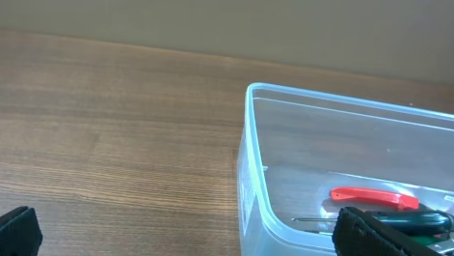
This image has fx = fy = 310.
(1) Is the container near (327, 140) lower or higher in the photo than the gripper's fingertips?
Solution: Higher.
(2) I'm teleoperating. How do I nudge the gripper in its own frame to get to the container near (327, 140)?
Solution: 6.0 inches right; 4.3 inches down; 8.9 inches forward.
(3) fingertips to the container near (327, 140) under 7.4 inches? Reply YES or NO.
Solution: NO.
